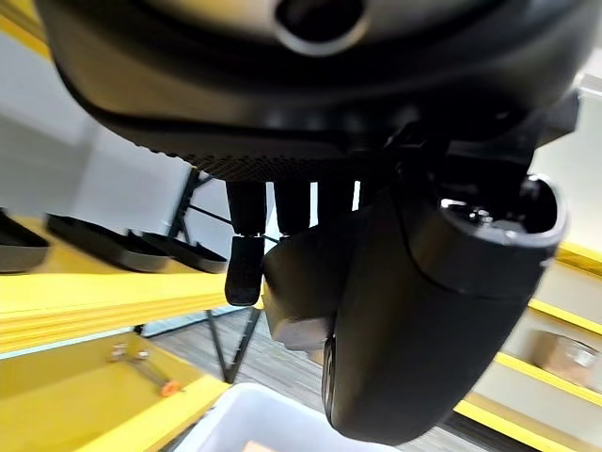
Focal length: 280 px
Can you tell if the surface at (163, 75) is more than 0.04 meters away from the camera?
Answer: Yes.
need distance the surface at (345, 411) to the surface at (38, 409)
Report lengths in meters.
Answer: 0.752 meters or so.
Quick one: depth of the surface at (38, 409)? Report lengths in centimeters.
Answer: The camera is 53.6 centimeters from the surface at (38, 409).
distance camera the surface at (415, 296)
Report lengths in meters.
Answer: Somewhere near 0.065 meters.
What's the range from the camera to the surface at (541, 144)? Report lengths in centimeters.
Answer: I'd say 6.4 centimeters.
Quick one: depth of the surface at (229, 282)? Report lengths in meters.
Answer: Looks like 0.128 meters.
